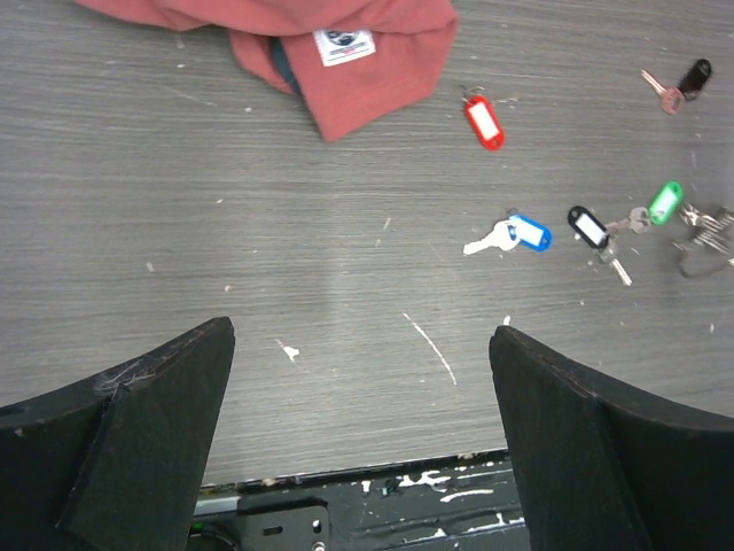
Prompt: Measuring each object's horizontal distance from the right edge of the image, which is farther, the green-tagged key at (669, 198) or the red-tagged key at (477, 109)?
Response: the red-tagged key

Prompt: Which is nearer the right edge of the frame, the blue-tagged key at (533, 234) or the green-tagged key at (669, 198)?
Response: the green-tagged key

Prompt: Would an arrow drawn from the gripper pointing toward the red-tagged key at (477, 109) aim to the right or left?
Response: right

